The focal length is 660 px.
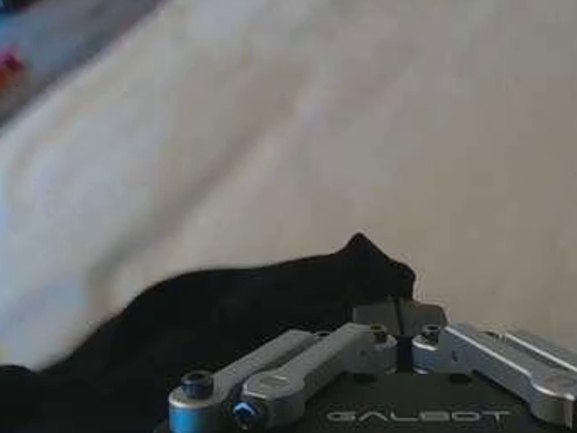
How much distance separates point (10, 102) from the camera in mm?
3032

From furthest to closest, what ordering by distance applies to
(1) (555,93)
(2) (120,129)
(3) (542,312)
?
(2) (120,129), (1) (555,93), (3) (542,312)

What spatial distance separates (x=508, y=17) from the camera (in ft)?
1.364

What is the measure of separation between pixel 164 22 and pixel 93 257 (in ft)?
1.434

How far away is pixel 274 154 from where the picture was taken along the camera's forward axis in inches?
16.39

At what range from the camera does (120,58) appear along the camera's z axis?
71.9 centimetres

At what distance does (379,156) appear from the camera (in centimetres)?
36.8

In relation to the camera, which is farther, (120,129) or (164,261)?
(120,129)

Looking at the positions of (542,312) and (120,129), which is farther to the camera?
(120,129)

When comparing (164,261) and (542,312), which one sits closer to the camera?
(542,312)

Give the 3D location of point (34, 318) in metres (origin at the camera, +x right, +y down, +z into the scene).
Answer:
(-0.138, 0.056, 0.388)

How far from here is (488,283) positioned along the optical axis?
0.904 ft

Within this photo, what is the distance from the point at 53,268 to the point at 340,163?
0.183m

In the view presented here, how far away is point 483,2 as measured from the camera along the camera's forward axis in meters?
0.448

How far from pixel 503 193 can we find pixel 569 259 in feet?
0.170

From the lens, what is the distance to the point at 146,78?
2.004 feet

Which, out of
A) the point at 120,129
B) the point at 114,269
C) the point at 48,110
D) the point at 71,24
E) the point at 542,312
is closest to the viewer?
the point at 542,312

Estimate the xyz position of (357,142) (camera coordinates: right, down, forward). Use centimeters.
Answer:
(4.2, -4.4, 38.7)

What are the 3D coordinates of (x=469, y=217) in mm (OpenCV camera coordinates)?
(85, 0, 304)

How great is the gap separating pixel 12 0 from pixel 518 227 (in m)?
4.900

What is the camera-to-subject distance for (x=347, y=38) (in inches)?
19.58

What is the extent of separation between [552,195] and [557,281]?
0.048m

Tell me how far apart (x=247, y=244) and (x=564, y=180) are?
16.6cm
